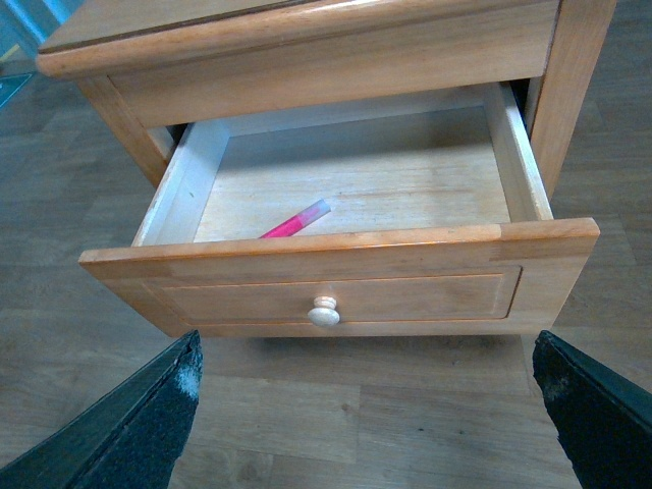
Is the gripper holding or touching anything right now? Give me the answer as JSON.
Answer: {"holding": null, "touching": null}
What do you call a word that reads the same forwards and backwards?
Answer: A palindrome
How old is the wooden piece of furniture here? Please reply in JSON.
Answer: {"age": null, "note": "The photo can't show how old the furniture is."}
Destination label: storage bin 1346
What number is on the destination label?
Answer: The destination label gives the number 1346.
How far into the scene is the open drawer at <346, 281>, counting from the camera in centimeters? Number only.
Answer: 30.4
Depth estimate for the spot at pixel <307, 76>, please. (in centimeters) Number only.
Answer: 35.0
Could you estimate how far the spot at pixel <543, 235> is from the camera in centimeters? Number only.
Answer: 24.5
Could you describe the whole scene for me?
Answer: A light wooden piece of furniture stands on a grey-brown wood-look floor with its drawer pulled open. Inside the drawer is a single slim pink item with a paler end, and the drawer front has a round whitish knob. Two dark gripper fingers reach in from the lower corners of the view.
